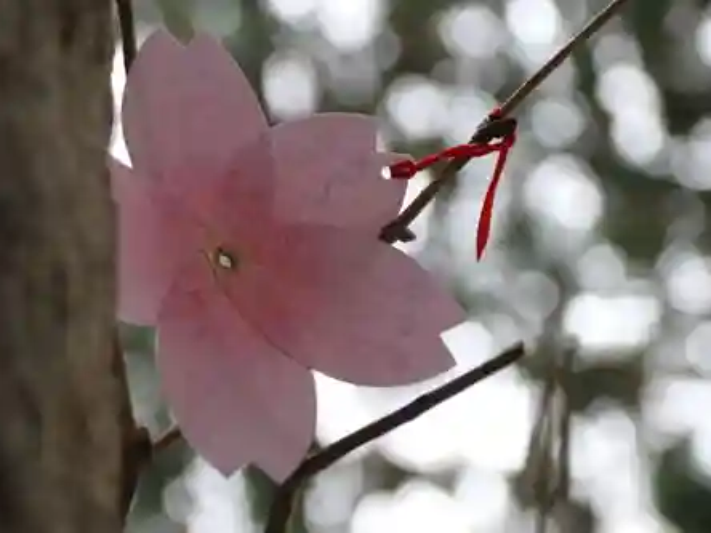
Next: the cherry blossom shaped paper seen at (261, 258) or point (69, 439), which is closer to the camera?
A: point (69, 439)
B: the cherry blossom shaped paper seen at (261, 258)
A
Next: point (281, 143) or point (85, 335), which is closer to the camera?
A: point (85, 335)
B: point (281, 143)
A
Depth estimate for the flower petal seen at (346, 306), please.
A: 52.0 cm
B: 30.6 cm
A
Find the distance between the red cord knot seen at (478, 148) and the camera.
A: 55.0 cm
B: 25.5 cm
A
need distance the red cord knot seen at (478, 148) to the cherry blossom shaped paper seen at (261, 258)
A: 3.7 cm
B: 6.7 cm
B
